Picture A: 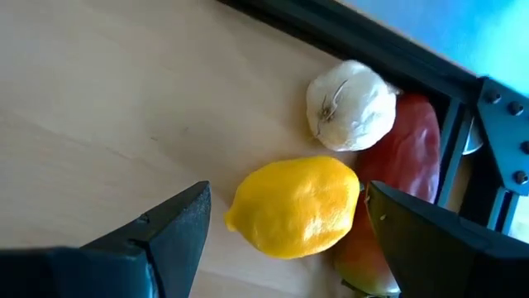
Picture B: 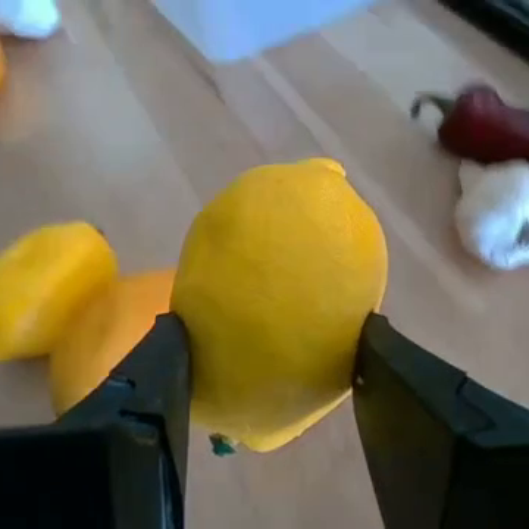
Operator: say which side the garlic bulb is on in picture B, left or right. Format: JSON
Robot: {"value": "right"}
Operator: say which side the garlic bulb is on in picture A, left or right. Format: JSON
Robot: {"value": "right"}
